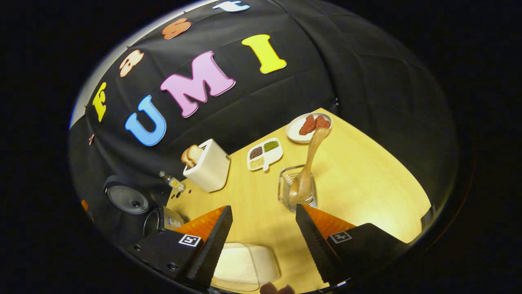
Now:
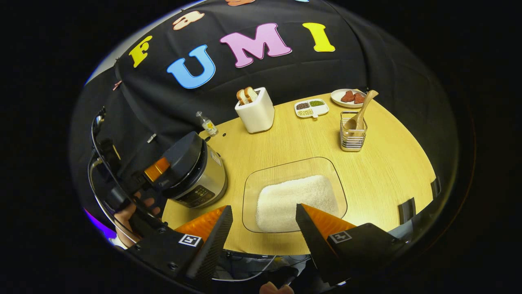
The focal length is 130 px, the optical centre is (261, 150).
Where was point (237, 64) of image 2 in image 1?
[184, 114]
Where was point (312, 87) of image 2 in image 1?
[270, 120]
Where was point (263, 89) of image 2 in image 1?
[210, 142]
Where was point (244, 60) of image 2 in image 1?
[189, 107]
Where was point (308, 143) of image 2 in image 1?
[257, 206]
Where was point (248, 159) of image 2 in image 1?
hidden
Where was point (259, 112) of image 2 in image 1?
[205, 175]
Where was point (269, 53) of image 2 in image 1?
[211, 92]
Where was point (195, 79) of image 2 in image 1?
[151, 135]
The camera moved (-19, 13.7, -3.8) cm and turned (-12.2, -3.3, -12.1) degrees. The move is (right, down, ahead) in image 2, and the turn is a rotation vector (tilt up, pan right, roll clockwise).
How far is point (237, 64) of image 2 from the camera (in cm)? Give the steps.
In image 1: (184, 114)
Lens distortion: too large to triangulate
Depth ≈ 61.2 cm
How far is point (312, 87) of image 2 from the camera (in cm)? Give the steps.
In image 1: (270, 120)
Lens distortion: too large to triangulate
Depth ≈ 73.4 cm
